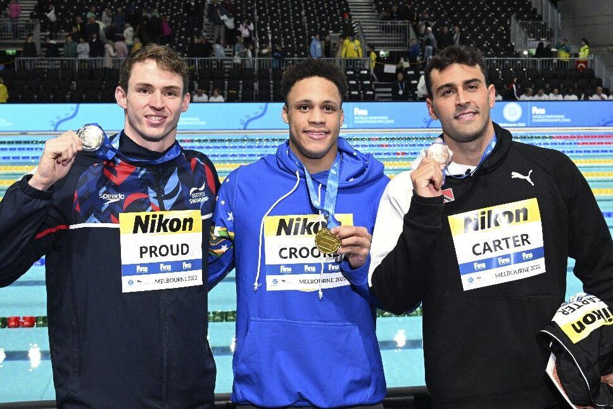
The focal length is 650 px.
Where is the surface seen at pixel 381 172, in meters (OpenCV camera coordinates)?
(0.27, -0.11, 2.36)

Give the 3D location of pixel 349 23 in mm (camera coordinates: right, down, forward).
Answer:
(1292, -5457, 19734)

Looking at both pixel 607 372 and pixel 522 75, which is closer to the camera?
pixel 607 372

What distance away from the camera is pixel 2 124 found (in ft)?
44.9

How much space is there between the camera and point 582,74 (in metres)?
18.4

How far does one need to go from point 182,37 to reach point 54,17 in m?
4.14

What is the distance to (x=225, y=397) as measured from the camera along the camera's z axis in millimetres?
2738

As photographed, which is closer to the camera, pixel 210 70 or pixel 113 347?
pixel 113 347

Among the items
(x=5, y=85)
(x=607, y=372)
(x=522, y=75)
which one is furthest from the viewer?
(x=522, y=75)

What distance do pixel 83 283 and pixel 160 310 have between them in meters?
0.26

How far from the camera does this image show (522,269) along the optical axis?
2.15m

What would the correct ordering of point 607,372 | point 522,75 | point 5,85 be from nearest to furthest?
point 607,372, point 5,85, point 522,75

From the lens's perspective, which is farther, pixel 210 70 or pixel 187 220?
pixel 210 70

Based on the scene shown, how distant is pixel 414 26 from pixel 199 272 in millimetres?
20785

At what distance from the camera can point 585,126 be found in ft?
50.4

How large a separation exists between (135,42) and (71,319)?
16680mm

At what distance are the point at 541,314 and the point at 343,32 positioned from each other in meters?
18.1

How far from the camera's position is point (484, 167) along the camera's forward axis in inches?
87.0

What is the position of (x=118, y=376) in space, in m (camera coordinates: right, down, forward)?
(-0.60, 0.55, 2.07)

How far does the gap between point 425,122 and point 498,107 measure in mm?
1694

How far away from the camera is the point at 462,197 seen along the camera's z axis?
219 cm

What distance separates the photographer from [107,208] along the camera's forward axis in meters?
2.17

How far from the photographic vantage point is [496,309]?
6.92ft
